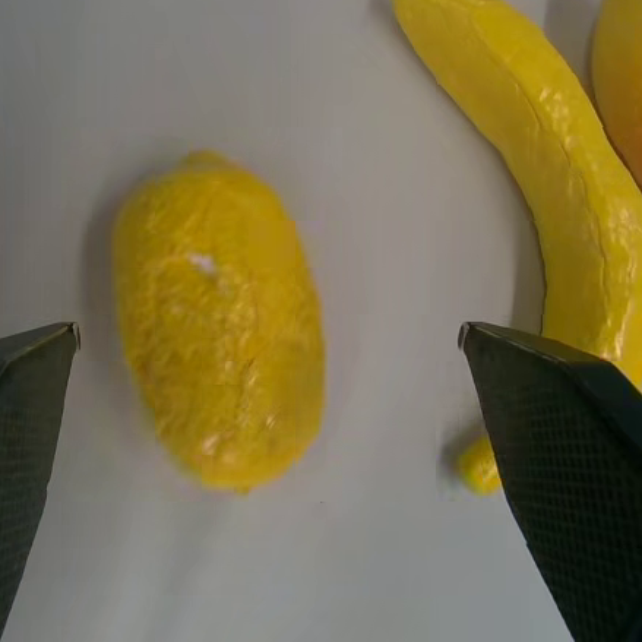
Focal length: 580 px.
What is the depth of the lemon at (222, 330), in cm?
12.4
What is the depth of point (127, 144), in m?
0.149
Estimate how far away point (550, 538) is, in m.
0.074
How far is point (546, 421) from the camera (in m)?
0.075
